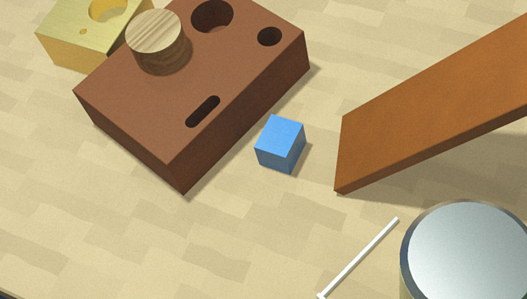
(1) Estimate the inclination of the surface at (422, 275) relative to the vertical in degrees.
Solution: 90
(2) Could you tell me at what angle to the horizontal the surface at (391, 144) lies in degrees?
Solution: 46
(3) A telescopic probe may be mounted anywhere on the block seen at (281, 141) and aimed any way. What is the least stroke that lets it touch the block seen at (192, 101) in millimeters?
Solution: 18
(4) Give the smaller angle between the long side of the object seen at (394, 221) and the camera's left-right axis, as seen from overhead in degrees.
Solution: 44
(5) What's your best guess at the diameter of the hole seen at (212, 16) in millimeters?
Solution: 34
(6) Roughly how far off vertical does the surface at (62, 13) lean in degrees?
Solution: 90
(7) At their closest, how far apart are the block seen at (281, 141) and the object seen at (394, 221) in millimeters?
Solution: 77
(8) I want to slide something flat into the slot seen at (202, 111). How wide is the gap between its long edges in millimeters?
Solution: 10
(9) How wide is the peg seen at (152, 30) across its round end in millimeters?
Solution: 41
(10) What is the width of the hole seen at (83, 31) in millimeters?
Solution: 6
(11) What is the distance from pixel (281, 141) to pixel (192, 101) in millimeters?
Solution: 69
